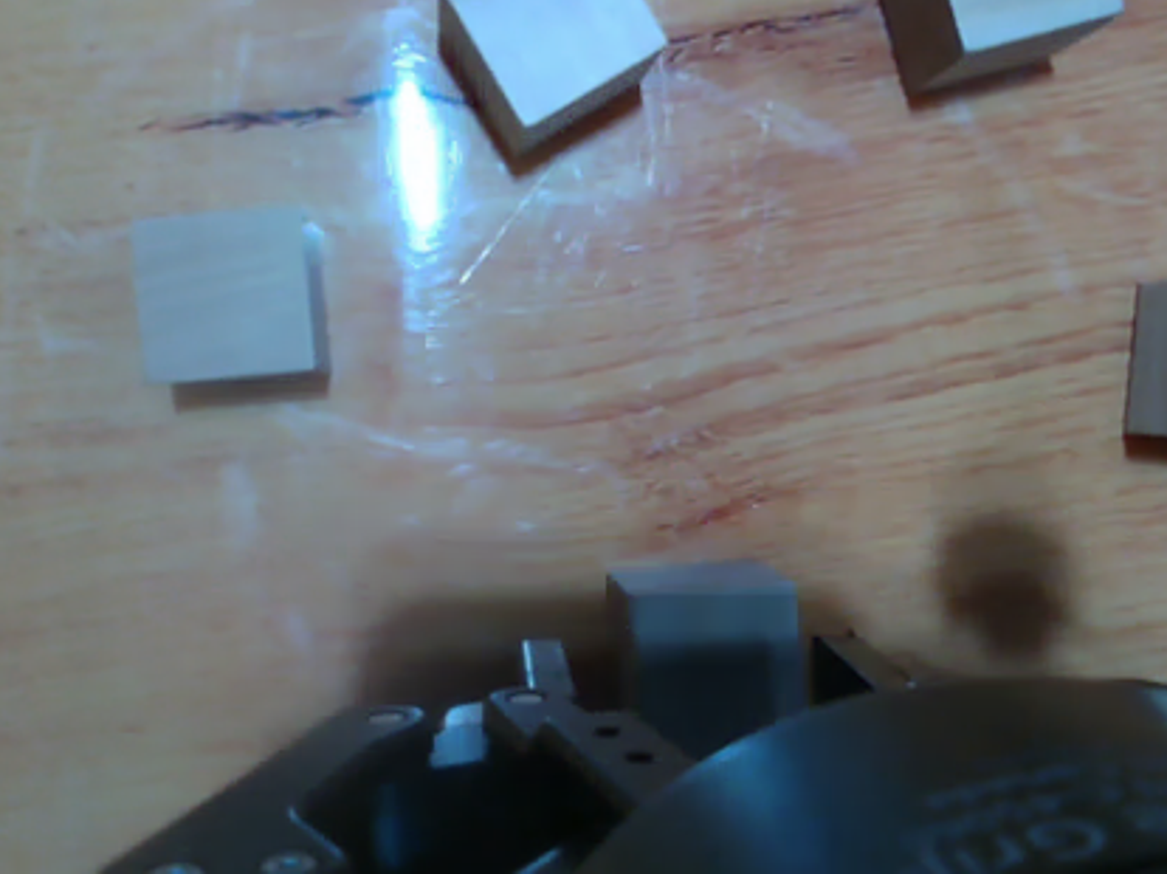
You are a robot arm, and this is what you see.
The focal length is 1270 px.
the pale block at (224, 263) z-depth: 220 millimetres
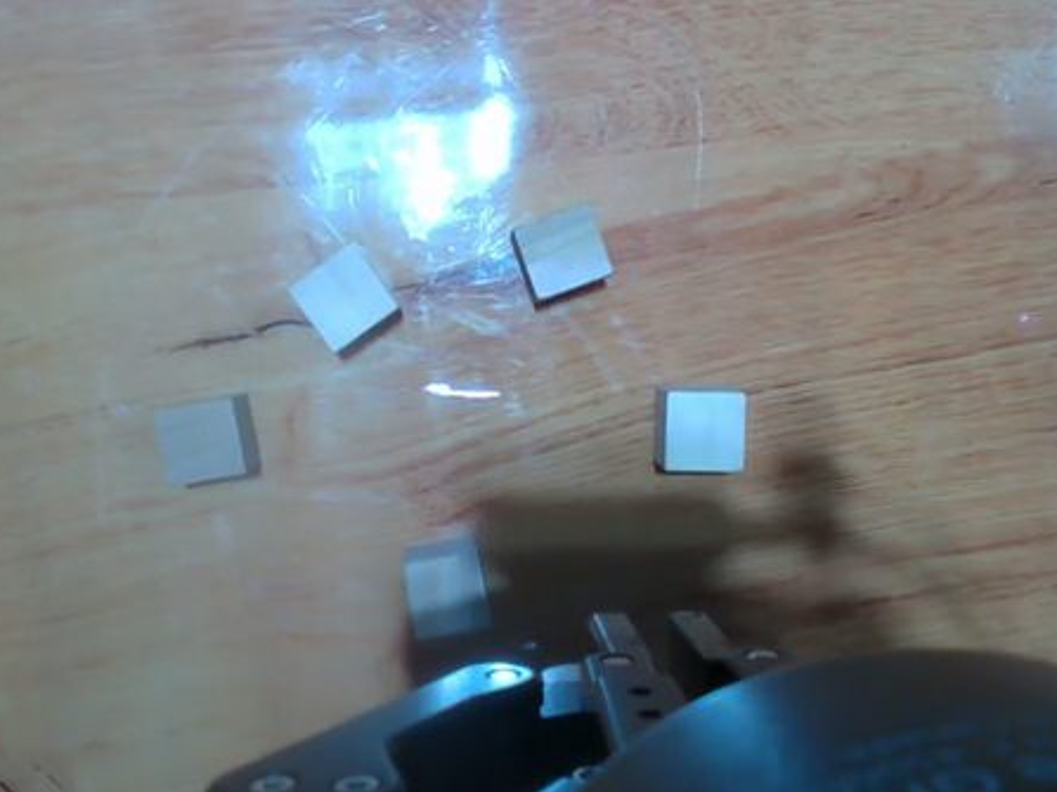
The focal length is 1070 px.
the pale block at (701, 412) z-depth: 399 millimetres
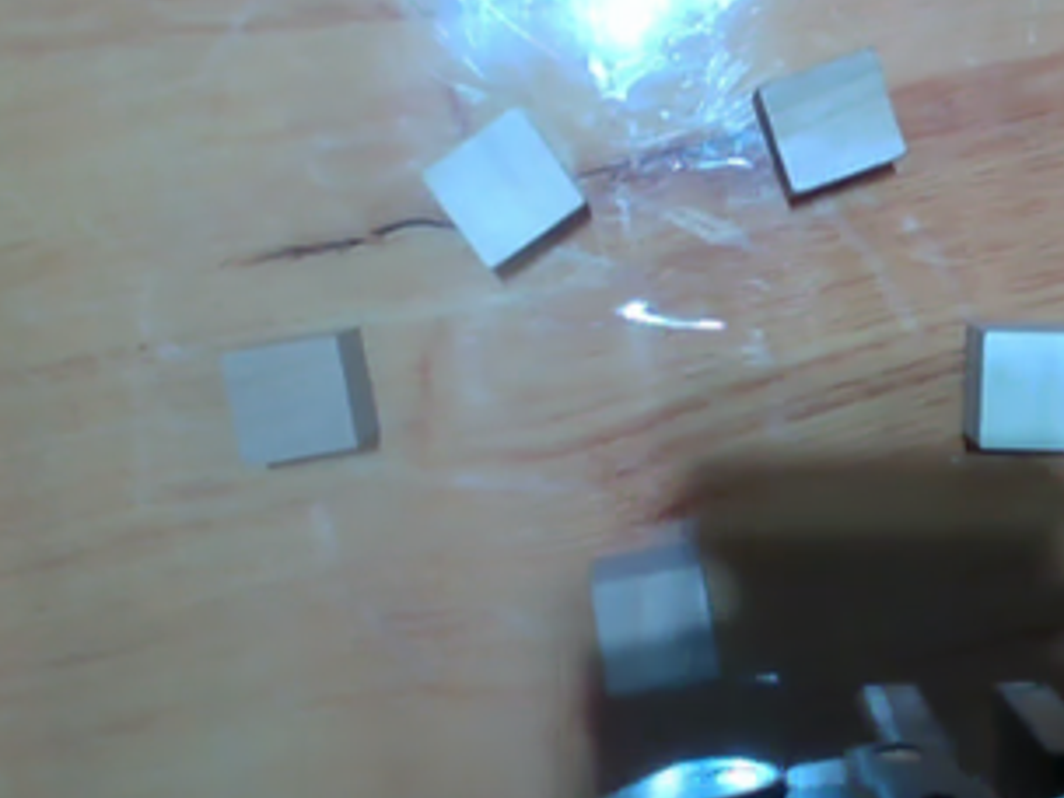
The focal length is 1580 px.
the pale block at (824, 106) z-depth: 390 millimetres
